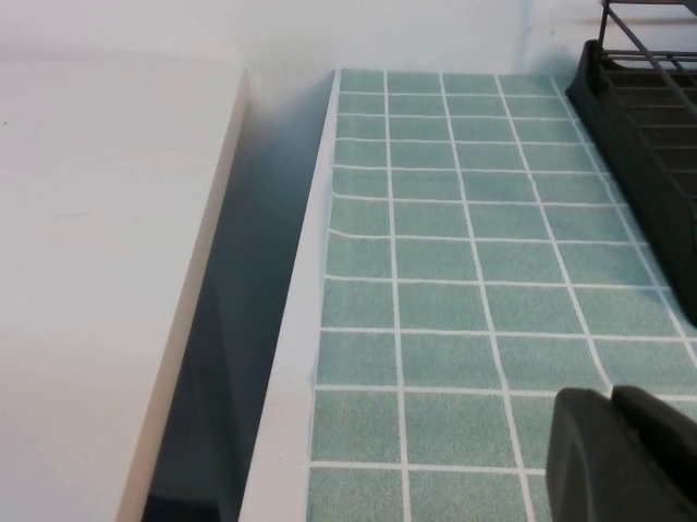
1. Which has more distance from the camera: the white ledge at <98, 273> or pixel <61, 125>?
pixel <61, 125>
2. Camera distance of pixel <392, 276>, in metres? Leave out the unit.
0.395
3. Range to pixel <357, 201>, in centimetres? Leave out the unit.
46.0
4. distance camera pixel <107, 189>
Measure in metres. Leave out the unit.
0.477
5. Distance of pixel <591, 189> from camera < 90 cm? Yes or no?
Yes
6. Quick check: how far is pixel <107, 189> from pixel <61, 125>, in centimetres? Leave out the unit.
11.6
